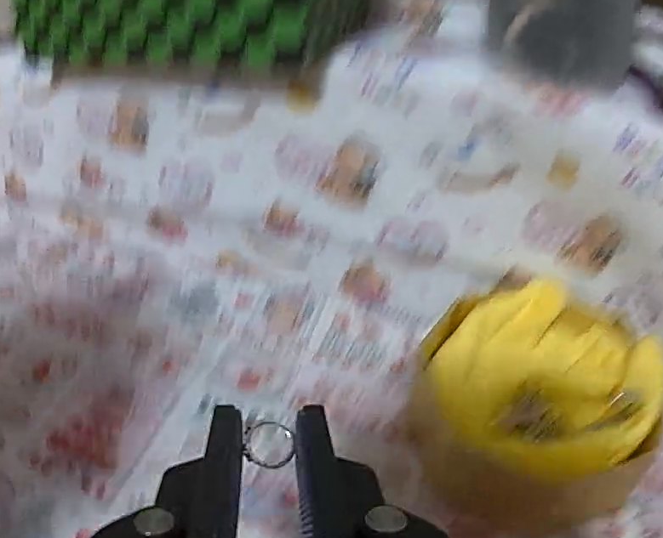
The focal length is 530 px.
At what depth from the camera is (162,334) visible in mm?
273

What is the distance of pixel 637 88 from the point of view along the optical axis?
0.241 m

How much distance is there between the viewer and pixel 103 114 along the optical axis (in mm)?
277

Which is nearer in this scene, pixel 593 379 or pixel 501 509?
pixel 501 509

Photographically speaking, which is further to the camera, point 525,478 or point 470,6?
point 470,6

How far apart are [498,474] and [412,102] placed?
164 mm

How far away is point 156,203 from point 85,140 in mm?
62

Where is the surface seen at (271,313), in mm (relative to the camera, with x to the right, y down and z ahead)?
(-34, 25, 292)

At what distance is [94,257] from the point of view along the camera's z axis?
0.324 m

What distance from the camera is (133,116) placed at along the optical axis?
27.3 centimetres

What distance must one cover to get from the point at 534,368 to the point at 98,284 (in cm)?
25.7

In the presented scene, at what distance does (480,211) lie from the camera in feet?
0.830

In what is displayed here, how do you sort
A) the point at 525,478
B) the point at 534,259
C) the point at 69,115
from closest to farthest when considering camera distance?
the point at 525,478 → the point at 534,259 → the point at 69,115

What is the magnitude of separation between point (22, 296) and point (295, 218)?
0.180 m

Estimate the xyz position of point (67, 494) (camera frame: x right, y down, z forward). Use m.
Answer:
(-0.111, 0.097, 0.188)

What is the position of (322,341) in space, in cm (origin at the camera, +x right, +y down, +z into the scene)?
(-0.5, 3.9, 27.8)

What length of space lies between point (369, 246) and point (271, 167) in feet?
0.219

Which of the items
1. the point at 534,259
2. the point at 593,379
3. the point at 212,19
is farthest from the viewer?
the point at 534,259

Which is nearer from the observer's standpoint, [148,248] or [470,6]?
[470,6]

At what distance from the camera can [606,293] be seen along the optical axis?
255 mm

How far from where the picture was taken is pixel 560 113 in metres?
0.211

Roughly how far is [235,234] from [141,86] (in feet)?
0.338

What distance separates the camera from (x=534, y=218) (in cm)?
24.7
